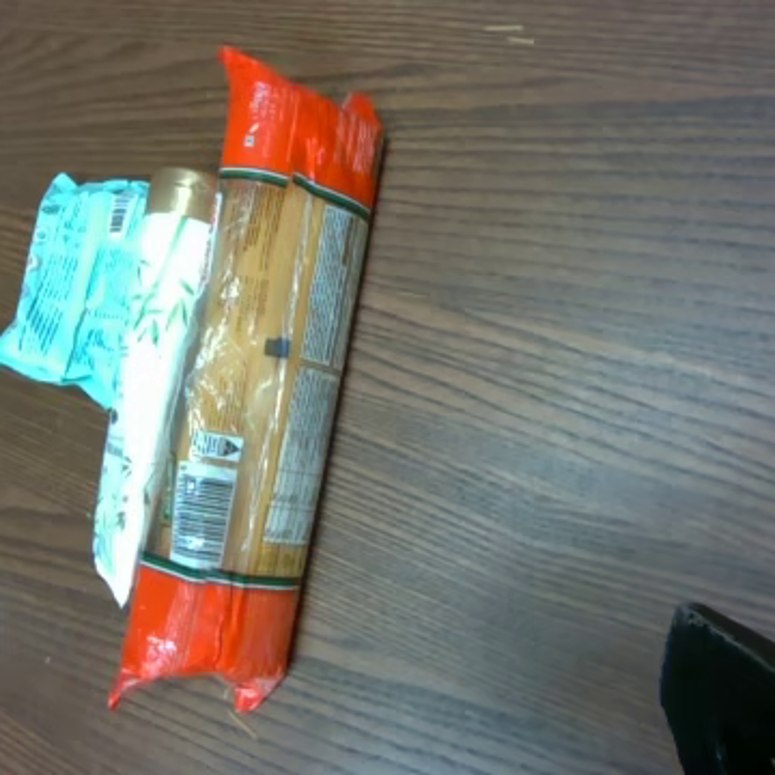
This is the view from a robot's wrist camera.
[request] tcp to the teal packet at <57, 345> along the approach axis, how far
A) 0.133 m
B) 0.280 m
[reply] B
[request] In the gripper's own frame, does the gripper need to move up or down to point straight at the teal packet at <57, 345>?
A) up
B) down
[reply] B
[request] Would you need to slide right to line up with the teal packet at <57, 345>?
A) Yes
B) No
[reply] B
